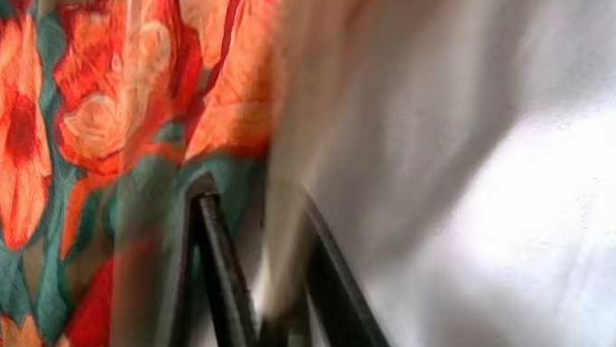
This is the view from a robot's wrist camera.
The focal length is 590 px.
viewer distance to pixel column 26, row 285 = 201 mm
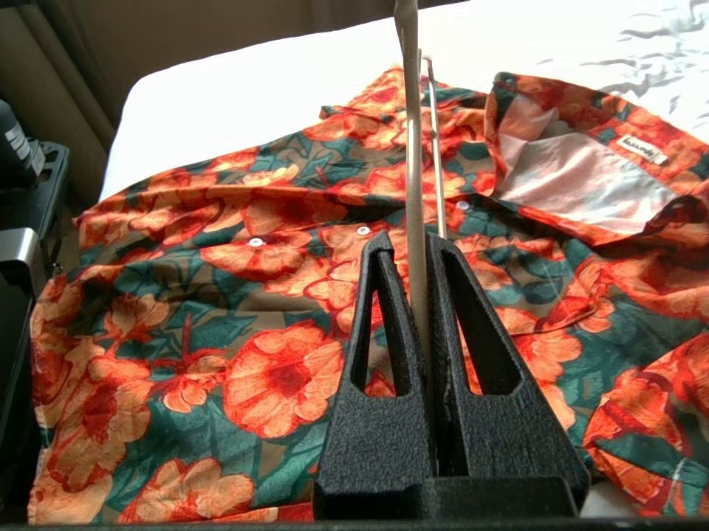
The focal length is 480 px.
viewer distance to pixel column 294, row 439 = 322 mm
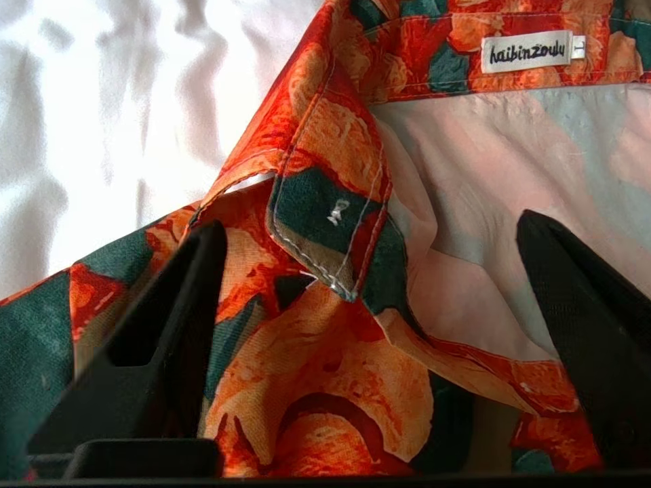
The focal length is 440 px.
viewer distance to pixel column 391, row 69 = 190 mm
